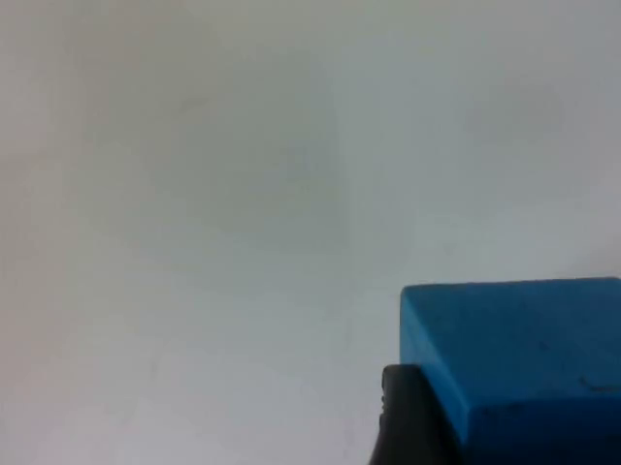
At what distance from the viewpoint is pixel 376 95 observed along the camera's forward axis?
0.282 meters

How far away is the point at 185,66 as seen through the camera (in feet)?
0.910

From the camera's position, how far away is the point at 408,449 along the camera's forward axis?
97mm

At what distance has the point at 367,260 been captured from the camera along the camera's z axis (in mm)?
286

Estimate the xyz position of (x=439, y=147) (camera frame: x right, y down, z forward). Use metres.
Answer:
(0.059, -0.046, 0.284)

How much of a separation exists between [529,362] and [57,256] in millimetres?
239

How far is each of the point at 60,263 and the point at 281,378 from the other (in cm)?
11.7

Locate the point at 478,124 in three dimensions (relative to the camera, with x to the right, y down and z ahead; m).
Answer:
(0.078, -0.057, 0.284)

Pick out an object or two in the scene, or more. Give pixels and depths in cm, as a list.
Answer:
- cube (524, 362): 9.9 cm

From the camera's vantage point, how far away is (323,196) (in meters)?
0.283

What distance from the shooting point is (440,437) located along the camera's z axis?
0.101 metres

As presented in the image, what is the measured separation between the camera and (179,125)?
279mm

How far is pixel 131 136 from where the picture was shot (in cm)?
27.8

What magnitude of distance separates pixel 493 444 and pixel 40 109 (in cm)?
25.7

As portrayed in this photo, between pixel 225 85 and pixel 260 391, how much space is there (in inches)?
5.76
